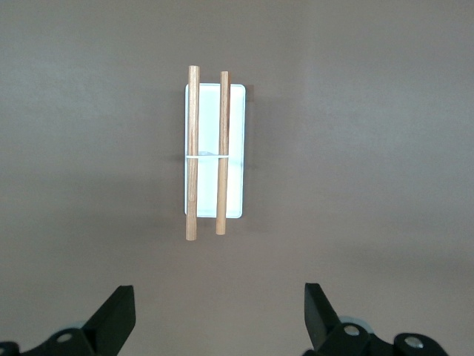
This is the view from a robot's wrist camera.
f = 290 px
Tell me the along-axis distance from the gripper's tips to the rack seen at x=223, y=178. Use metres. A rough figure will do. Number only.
0.27
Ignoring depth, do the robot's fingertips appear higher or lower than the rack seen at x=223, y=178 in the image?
lower
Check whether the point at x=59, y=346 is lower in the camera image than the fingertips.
yes
